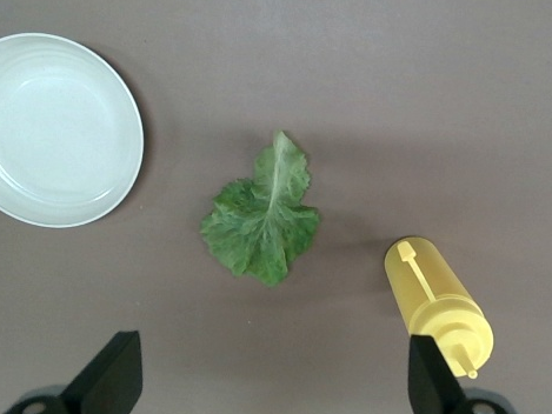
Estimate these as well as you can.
Measured sideways from the fingers, the position of the lettuce is four centimetres left.
Measured at the fingertips, my distance to the yellow bottle is twenty-four centimetres.
The lettuce lies ahead of the gripper tips, along the gripper axis, by thirty-two centimetres.
